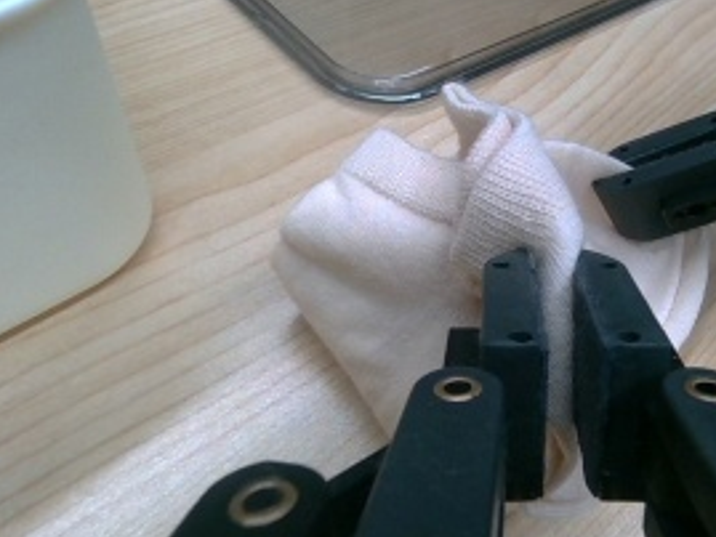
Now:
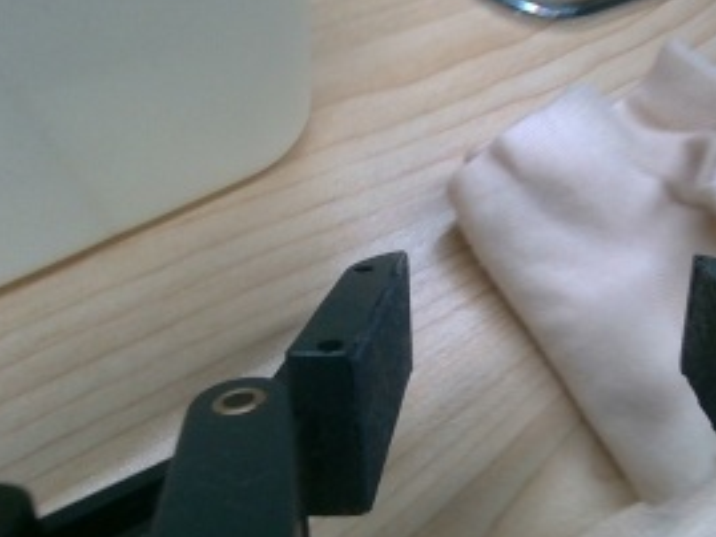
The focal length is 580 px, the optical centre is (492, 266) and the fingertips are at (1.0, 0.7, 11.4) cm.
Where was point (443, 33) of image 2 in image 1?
[290, 127]
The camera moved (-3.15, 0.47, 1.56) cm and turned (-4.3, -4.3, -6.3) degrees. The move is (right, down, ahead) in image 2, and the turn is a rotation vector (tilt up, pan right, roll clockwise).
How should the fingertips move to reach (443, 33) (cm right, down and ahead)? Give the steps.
Same point in image 1: (290, 127)
Lens distortion: small
Corrected for the turn = (290, 127) rotated by (4.3, 4.3, 6.3) degrees = (352, 65)
Shift in x = 352 - 443 = -91 px
Pixels from centre = 352 - 492 = -140 px
Depth = (focal length * move right - pixels from centre * move ahead) / shift = (580 * (-3.15) - (-140) * 1.56) / (-91) = (-1827 - (-218.4)) / (-91) = -1608.6 / (-91) = 17.7 cm
Right of the camera = (x - centre x) * depth / focal length = (443 - 492) * 17.7 / 580 = -1.5 cm
Down from the camera = (y - centre y) * depth / focal length = (33 - 266) * 17.7 / 580 = -7.1 cm
From the fingertips = (right, down, depth) - fingertips = (-1.5, -7.1, 17.7) - (1.0, 0.7, 11.4) = (-2.5, -7.8, 6.3) cm
Between the fingers? no
